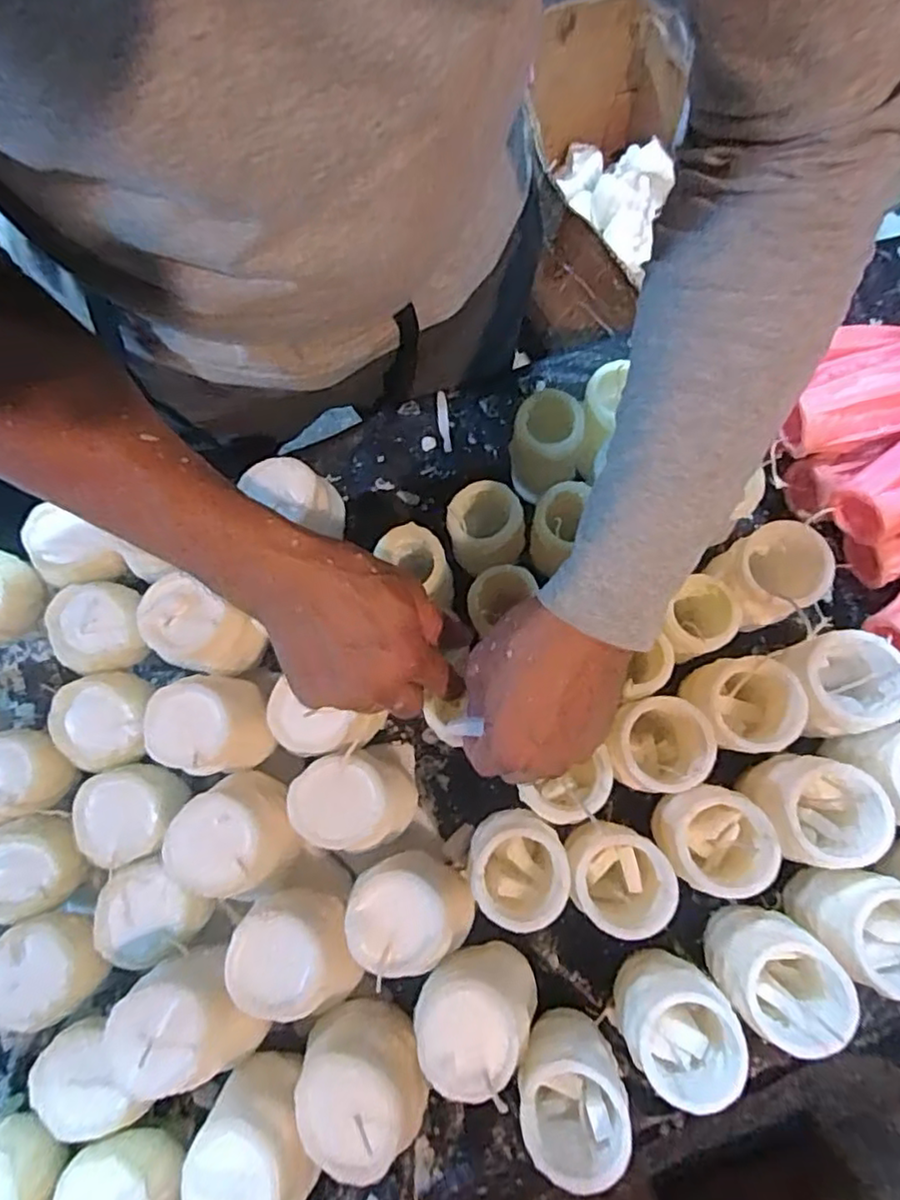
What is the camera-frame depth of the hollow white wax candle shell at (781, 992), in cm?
40.5
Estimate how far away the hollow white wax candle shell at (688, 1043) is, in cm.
40.6
